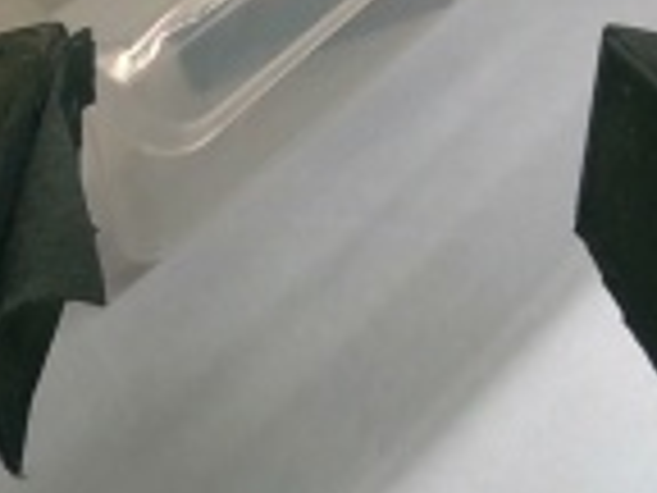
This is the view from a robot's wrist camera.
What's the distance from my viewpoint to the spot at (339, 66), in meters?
I'd estimate 0.237 meters.

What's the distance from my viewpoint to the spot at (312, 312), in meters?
I'd estimate 0.212 meters.

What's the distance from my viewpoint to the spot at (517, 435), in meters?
I'd estimate 0.205 meters.

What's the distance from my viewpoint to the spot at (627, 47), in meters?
I'd estimate 0.106 meters.

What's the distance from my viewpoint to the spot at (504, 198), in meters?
I'd estimate 0.225 meters.

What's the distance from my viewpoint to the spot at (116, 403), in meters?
I'd estimate 0.202 meters.

